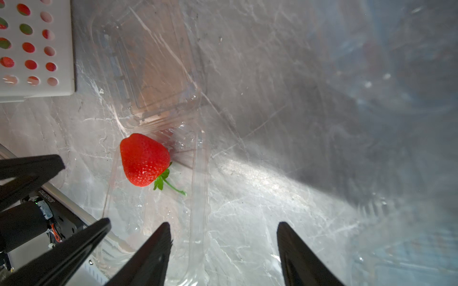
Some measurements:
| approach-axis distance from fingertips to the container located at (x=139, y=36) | 4.3 in. |
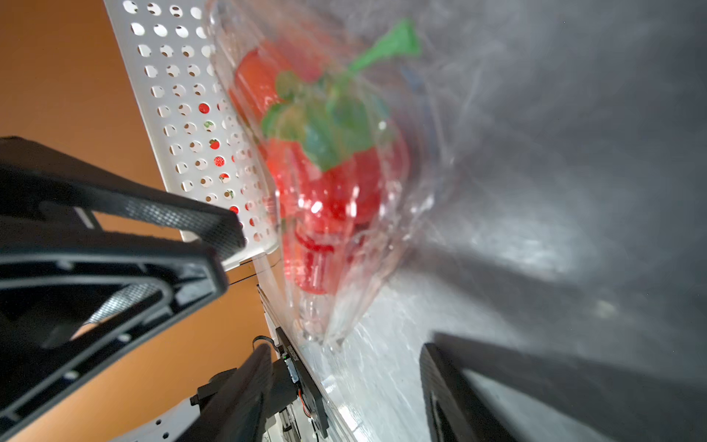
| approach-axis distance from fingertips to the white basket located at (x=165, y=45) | 6.9 in. |
